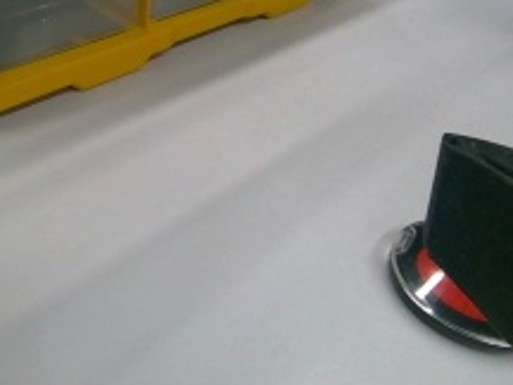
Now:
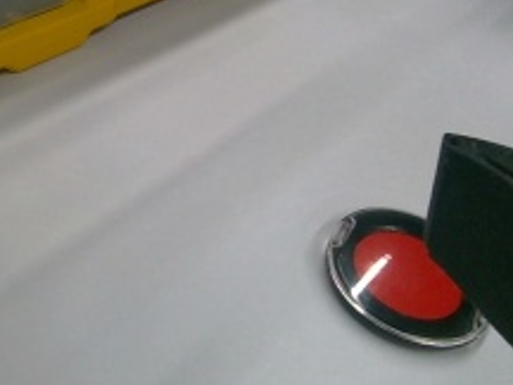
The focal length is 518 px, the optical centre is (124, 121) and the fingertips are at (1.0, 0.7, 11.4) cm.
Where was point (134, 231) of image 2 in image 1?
[200, 235]
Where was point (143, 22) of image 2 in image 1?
[196, 51]
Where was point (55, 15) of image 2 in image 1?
[119, 39]
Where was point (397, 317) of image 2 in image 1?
[463, 318]
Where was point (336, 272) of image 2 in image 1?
[401, 276]
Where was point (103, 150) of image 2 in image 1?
[166, 163]
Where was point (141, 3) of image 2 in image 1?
[196, 32]
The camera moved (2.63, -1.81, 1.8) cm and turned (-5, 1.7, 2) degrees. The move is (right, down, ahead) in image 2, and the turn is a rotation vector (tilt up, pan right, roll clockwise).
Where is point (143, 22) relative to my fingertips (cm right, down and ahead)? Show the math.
Match in image 1: (196, 51)
Lens distortion: small
With the camera's turn undone = (196, 51) rotated by (5, -1.7, -2) degrees = (178, 2)
Disparity in x = 178 - 143 = 35 px
Pixels from centre = 178 - 124 = 54 px
Depth = (focal length × move right - pixels from centre × move ahead) / disparity = (518 × 2.63 - 54 × 1.8) / 35 = (1362.34 - 97.2) / 35 = 1265.14 / 35 = 36.1 cm
Right of the camera = (x - centre x) × depth / focal length = (143 - 124) × 36.1 / 518 = 1.3 cm
Down from the camera = (y - centre y) × depth / focal length = (22 - 121) × 36.1 / 518 = -6.9 cm
Offset = (right, down, depth) - fingertips = (1.3, -6.9, 36.1) - (1.0, 0.7, 11.4) = (0.3, -7.6, 24.7) cm
Would the fingertips close on that exact spot? no
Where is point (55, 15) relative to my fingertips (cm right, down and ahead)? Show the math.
Match in image 1: (119, 39)
Lens distortion: small
With the camera's turn undone = (119, 39) rotated by (5, -1.7, -2) degrees = (100, -8)
Disparity in x = 100 - 55 = 45 px
Pixels from centre = 100 - 124 = -24 px
Depth = (focal length × move right - pixels from centre × move ahead) / disparity = (518 × 2.63 - (-24) × 1.8) / 45 = (1362.34 - (-43.2)) / 45 = 1405.54 / 45 = 31.2 cm
Right of the camera = (x - centre x) × depth / focal length = (55 - 124) × 31.2 / 518 = -4.2 cm
Down from the camera = (y - centre y) × depth / focal length = (15 - 121) × 31.2 / 518 = -6.4 cm
Offset = (right, down, depth) - fingertips = (-4.2, -6.4, 31.2) - (1.0, 0.7, 11.4) = (-5.2, -7.1, 19.8) cm
Would the fingertips close on that exact spot? no
